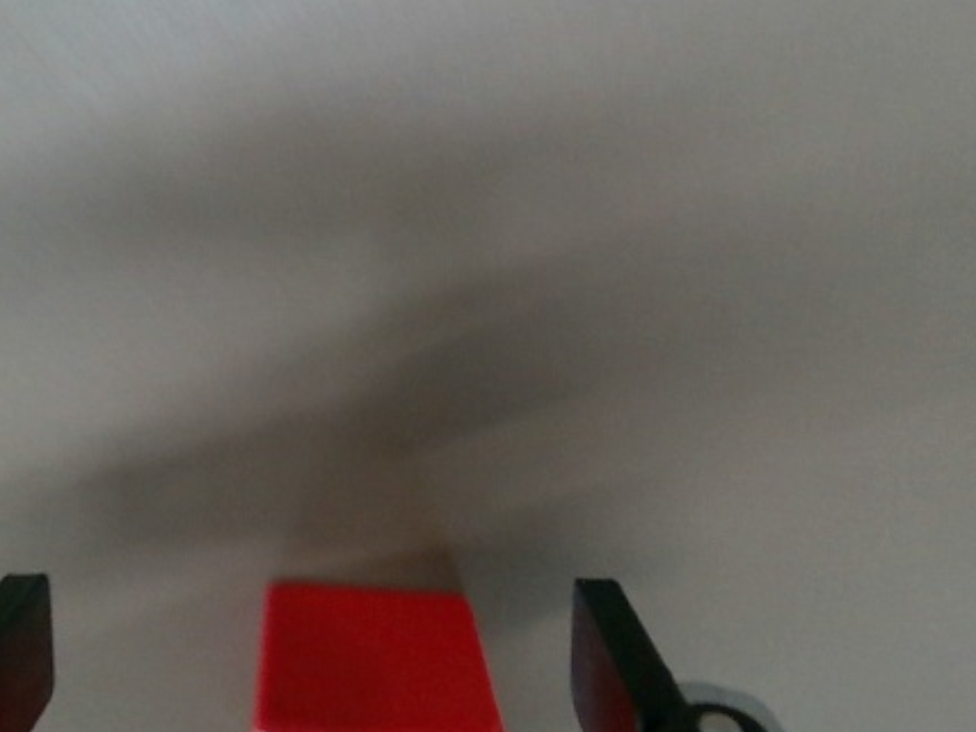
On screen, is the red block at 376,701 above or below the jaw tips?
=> below
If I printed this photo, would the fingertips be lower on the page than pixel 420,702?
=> no
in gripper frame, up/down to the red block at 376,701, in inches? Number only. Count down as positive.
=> +0.8
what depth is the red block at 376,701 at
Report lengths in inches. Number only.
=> 6.5
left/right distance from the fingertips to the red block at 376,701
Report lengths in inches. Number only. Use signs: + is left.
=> -0.4
